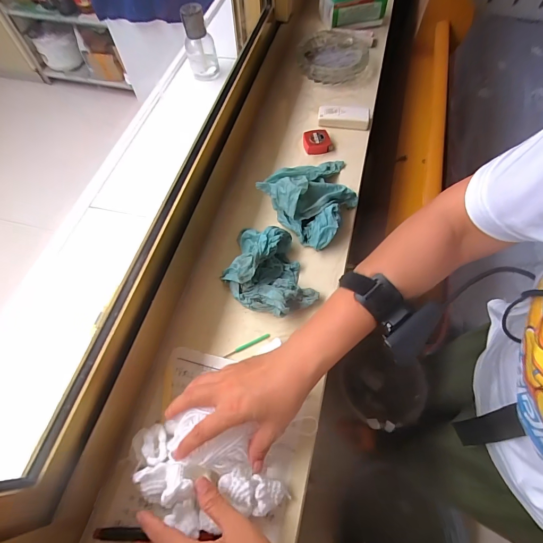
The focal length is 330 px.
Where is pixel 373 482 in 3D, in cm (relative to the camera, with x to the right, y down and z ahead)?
(33.5, 69.1, 107.7)

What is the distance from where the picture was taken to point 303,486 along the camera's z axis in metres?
0.368

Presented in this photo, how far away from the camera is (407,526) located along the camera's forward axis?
39.49 inches

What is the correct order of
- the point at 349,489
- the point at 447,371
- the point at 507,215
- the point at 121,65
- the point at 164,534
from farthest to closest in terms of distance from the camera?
the point at 121,65, the point at 349,489, the point at 447,371, the point at 164,534, the point at 507,215

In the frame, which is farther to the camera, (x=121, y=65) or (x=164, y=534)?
(x=121, y=65)

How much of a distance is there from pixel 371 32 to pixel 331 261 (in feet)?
2.214

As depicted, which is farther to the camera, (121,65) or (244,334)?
(121,65)

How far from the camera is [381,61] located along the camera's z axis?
76.8 centimetres

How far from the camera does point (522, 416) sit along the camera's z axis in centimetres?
31.6

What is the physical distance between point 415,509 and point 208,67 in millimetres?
1370

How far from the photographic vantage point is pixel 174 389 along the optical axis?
422mm

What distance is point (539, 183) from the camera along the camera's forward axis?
0.249 metres

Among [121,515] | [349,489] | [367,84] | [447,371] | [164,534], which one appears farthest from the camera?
[349,489]

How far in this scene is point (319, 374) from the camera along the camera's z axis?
32.2 centimetres

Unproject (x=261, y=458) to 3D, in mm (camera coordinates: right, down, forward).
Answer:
(-11, 196, 344)

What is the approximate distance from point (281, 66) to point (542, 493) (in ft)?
2.738

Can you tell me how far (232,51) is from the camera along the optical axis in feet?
3.481

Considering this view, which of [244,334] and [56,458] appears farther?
[244,334]

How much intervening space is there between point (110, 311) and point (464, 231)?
0.372 meters

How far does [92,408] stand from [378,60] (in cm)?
87.7

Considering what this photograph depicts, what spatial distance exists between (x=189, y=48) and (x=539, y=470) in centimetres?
87.3

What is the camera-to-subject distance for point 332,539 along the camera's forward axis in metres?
0.984

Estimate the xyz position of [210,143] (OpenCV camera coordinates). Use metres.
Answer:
(-0.089, -0.188, 0.482)
